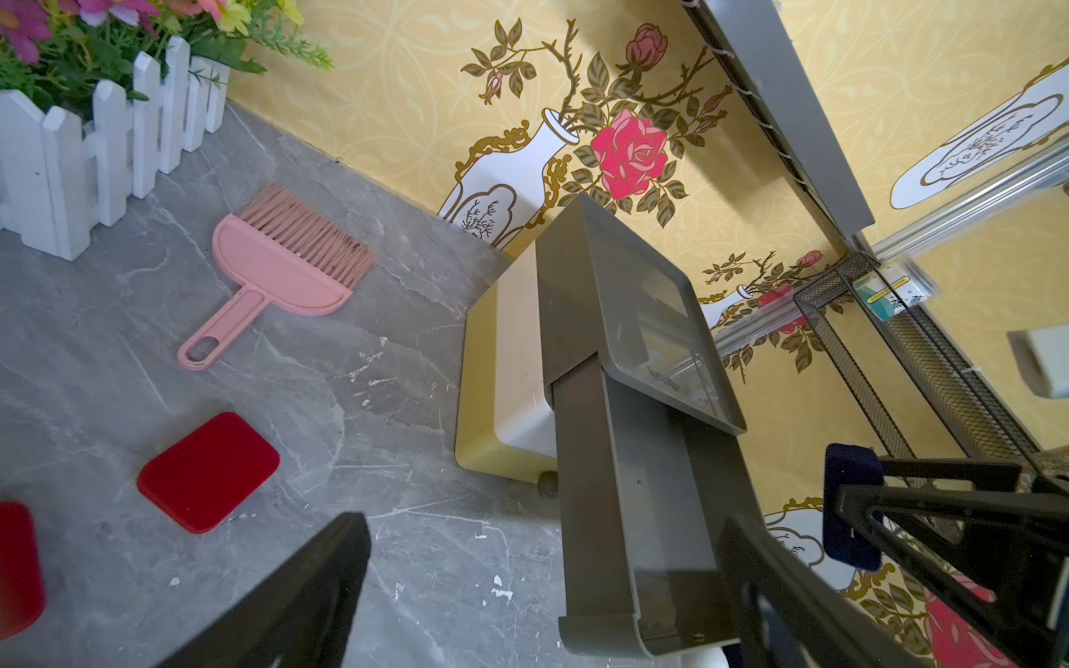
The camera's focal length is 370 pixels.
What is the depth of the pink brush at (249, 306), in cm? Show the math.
Real size ~ 18.5 cm
Edge pixels: (203, 369), (317, 215)
Size in the image = sqrt((317 - 203)**2 + (369 - 215)**2) = 192 px
Depth = focal length * real size / size in the image = 370 * 18.5 / 192 = 35.7 cm
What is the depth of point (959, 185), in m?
0.652
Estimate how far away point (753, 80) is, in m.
0.332
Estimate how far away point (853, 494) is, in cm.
19.7
